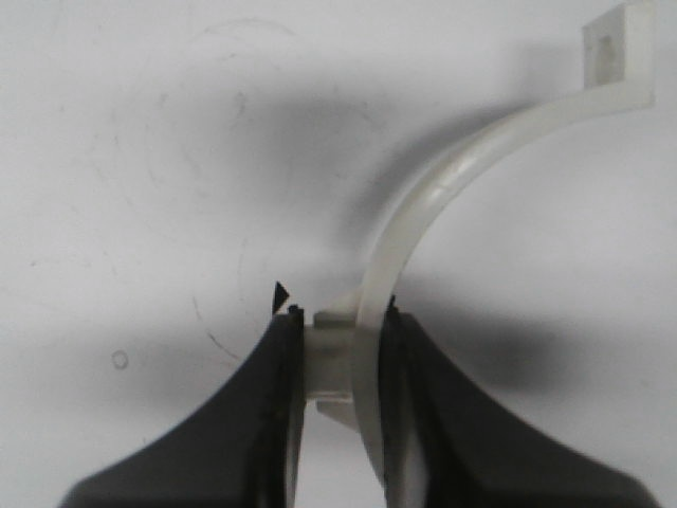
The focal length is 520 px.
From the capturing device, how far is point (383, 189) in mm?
156

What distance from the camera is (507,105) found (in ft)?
0.50

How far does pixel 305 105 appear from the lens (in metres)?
0.15

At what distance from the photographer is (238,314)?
159 mm

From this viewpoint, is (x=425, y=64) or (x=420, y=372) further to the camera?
(x=425, y=64)

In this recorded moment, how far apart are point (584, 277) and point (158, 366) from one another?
134mm

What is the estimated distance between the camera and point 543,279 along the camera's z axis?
0.16 metres

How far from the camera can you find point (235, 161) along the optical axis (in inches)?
6.03

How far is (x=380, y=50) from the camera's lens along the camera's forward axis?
150 millimetres

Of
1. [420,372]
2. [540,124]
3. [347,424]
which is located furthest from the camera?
[347,424]

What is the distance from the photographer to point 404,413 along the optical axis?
0.10m

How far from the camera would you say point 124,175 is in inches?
6.00

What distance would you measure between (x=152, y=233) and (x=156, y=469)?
0.10 meters

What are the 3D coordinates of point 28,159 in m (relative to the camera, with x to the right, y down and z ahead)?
(-0.090, -0.021, 0.151)

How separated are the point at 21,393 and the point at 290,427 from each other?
0.11 m

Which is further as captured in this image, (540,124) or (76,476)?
(76,476)

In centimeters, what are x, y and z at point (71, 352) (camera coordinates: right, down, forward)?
(-8.1, 3.7, 15.8)

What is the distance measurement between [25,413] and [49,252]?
51mm

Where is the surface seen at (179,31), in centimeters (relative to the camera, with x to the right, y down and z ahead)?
(-4.5, -5.6, 14.8)

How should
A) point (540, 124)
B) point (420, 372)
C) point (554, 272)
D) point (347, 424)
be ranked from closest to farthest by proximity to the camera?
point (420, 372) < point (540, 124) < point (347, 424) < point (554, 272)

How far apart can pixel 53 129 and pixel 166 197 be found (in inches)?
1.44

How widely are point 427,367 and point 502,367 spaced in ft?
0.26
